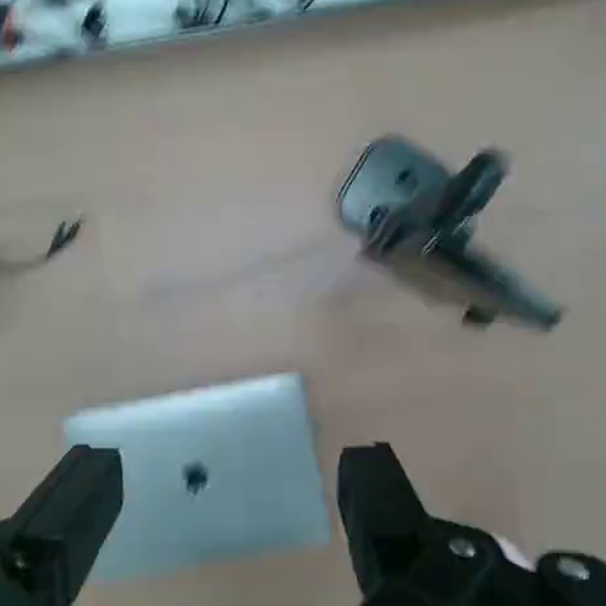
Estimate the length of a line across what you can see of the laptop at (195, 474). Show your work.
Physical size: about 21.6 cm
Edges: (180, 391), (212, 560)
Apparent size = sqrt((212 - 180)^2 + (560 - 391)^2) = 172 px
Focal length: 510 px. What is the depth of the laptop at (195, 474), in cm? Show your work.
Distance from the camera = focal length * physical size / apparent size = 510 * 21.6 / 172 = 64.0 cm
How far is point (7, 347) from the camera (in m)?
0.639
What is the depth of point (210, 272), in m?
0.634
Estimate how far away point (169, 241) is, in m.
0.634
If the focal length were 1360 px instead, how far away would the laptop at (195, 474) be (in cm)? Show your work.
Distance from the camera = focal length * physical size / apparent size = 1360 * 21.6 / 172 = 170.8 cm
